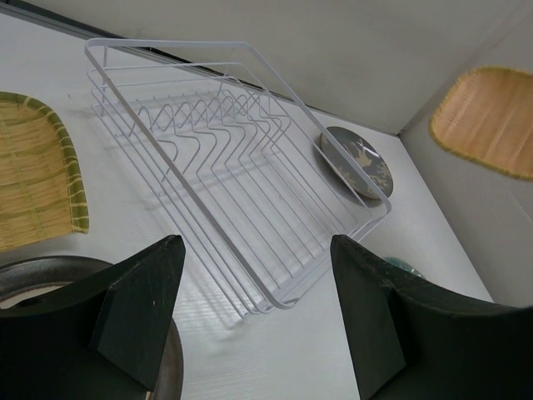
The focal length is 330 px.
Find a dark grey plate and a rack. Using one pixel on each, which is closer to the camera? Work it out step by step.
Dark grey plate: pixel (360, 149), depth ≈ 80.5 cm
Rack: pixel (226, 154), depth ≈ 57.2 cm
Compare the depths: 57.2 < 80.5
Answer: rack
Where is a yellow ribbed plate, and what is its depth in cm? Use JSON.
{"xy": [43, 203], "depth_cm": 34.8}
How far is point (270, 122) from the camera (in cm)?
69.7
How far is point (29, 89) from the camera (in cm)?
44.3
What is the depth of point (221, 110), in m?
0.625
